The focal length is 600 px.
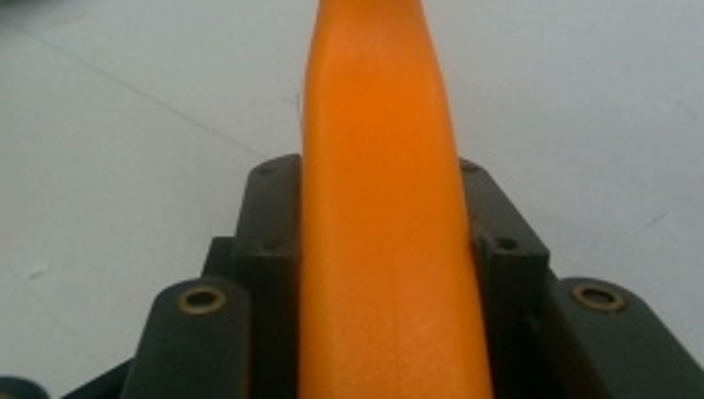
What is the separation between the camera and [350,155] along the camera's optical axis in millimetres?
87

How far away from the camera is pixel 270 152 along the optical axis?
23.0 centimetres

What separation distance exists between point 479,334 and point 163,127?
8.09 inches

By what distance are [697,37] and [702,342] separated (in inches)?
4.59

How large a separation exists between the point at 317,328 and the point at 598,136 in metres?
0.162

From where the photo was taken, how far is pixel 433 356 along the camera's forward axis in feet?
0.233

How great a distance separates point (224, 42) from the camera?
0.277m

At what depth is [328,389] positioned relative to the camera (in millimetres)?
69

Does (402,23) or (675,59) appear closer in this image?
(402,23)

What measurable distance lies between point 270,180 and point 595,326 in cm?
5.3

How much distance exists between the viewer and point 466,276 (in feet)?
0.255

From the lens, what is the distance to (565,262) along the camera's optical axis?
18.3cm

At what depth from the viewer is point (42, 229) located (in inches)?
9.11

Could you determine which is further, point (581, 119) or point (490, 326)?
point (581, 119)

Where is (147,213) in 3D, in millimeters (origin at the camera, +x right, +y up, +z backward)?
(-79, -5, -226)

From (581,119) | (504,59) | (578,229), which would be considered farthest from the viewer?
(504,59)

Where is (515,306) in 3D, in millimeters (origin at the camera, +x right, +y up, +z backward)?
(21, -14, -79)

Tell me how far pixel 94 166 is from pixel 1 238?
46mm

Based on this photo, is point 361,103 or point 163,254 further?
point 163,254

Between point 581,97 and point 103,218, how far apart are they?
0.184 m

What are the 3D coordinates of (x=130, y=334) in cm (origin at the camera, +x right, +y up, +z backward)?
(-7.4, -4.5, -19.7)

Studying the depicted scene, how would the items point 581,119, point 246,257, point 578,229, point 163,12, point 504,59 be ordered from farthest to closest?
1. point 163,12
2. point 504,59
3. point 581,119
4. point 578,229
5. point 246,257

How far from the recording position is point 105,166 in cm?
24.5
